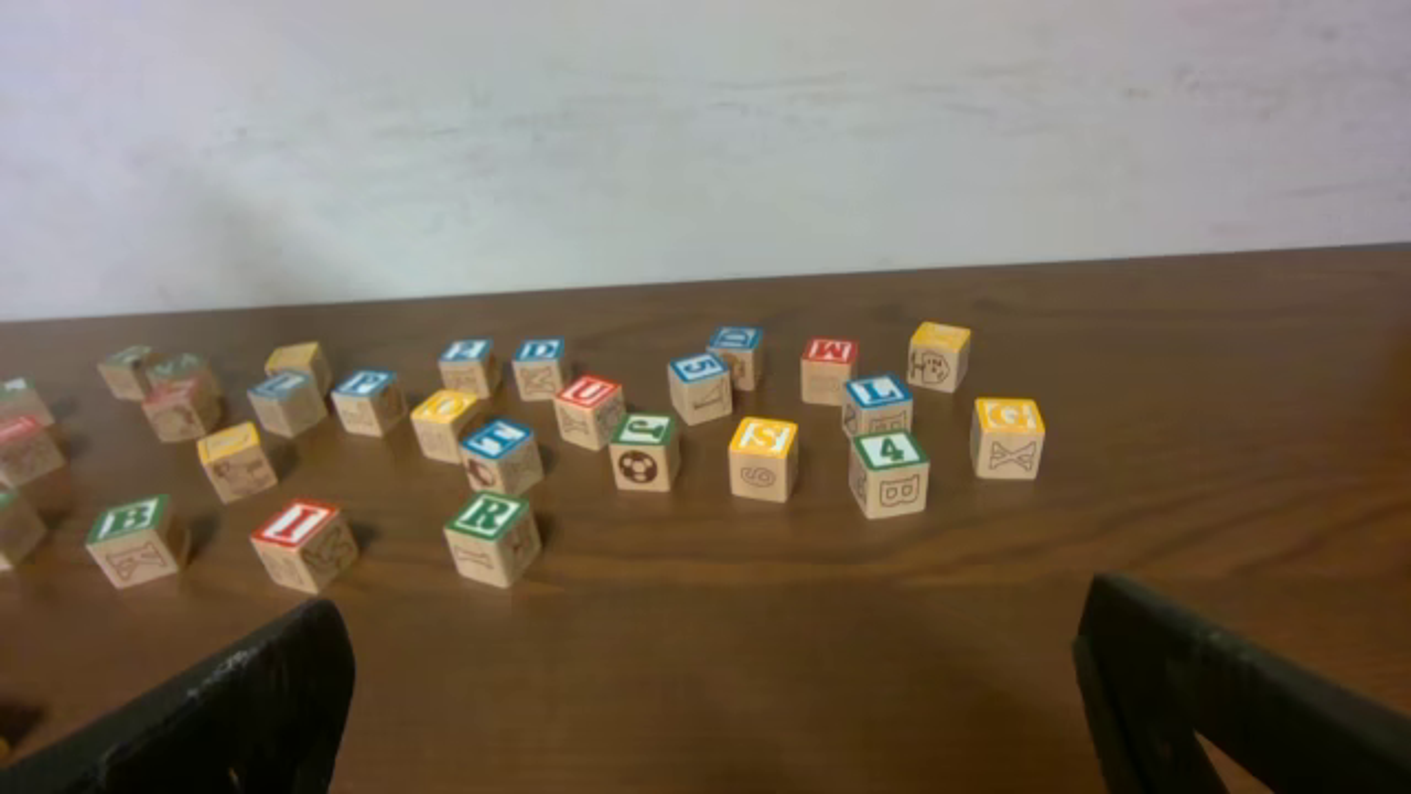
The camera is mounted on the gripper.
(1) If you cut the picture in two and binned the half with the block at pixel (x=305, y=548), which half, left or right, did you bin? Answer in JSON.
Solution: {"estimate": "left"}
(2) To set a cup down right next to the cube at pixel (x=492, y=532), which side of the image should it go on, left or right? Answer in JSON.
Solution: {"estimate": "left"}
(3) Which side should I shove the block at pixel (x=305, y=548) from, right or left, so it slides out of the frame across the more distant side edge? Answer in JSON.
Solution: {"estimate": "left"}
